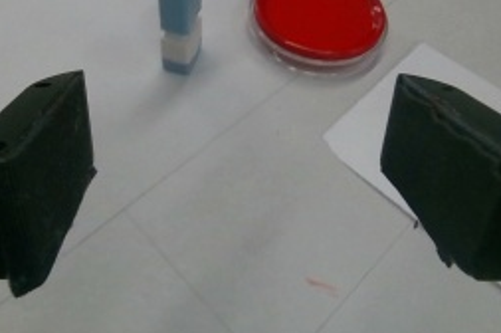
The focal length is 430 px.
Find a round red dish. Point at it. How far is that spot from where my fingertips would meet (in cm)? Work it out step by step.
Where the fingertips would meet: pixel (229, 122), depth ≈ 10.8 cm
Round red dish: pixel (319, 14), depth ≈ 24.5 cm
Forward = object depth - fingertip depth = 24.5 - 10.8 = 13.7 cm
Right of the fingertips ≈ 5.8 cm
Down from the fingertips ≈ -6.7 cm
Total distance = √(forward² + right² + down²) = √(13.7² + 5.8² + (-6.7)²) = 16.3 cm
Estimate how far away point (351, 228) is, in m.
0.190
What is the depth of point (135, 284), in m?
0.174
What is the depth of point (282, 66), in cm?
24.0
